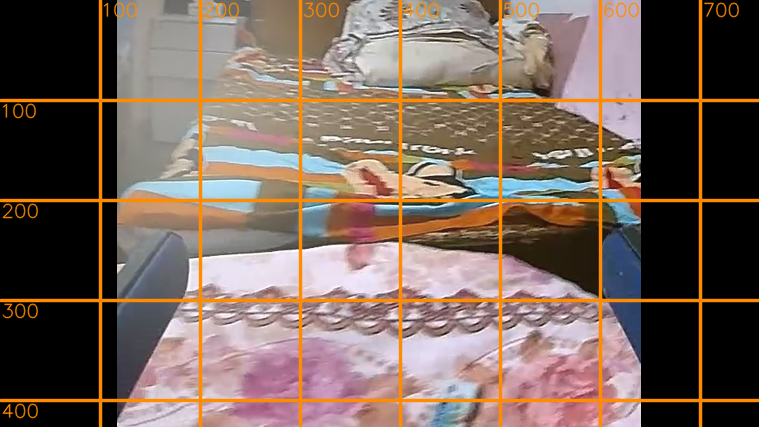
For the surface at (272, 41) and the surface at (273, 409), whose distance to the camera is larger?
the surface at (272, 41)
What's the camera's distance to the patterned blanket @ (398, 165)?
1.06m
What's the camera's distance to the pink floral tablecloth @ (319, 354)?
0.30m
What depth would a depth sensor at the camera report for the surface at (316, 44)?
2.41m
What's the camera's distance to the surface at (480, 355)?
0.32m
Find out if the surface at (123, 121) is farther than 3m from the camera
no
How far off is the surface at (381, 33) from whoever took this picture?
2.08m
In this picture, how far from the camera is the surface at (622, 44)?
1.57m
